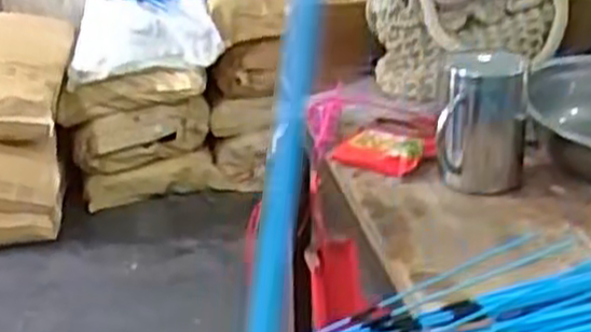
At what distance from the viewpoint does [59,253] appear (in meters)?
2.595

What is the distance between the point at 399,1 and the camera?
1065 millimetres

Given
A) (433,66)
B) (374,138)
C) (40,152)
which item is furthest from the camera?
(40,152)

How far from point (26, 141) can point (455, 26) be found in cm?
172.3

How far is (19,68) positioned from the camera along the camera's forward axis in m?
2.673

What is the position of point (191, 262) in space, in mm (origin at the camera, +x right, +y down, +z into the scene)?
(-307, 285, 2498)

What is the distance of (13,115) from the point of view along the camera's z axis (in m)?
2.400

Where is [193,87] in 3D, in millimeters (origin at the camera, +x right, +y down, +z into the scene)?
(-342, -263, 2841)

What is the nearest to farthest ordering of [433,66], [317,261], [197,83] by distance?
1. [433,66]
2. [317,261]
3. [197,83]

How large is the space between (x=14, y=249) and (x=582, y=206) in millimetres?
2162

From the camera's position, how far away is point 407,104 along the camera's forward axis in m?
1.000

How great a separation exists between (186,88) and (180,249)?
0.564 meters

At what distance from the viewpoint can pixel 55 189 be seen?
2.573m

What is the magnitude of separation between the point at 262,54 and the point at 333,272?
149.9 cm

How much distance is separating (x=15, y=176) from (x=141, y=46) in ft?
2.215

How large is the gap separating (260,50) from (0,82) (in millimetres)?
838

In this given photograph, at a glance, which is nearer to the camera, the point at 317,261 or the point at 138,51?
the point at 317,261

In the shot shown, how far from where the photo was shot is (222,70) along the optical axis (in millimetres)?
2932

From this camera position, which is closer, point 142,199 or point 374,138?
point 374,138

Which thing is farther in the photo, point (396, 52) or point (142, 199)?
point (142, 199)

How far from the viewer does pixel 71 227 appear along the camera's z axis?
289.0cm

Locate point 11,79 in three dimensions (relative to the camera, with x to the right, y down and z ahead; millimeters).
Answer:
(-911, -278, 2712)

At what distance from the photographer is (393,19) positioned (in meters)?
1.084
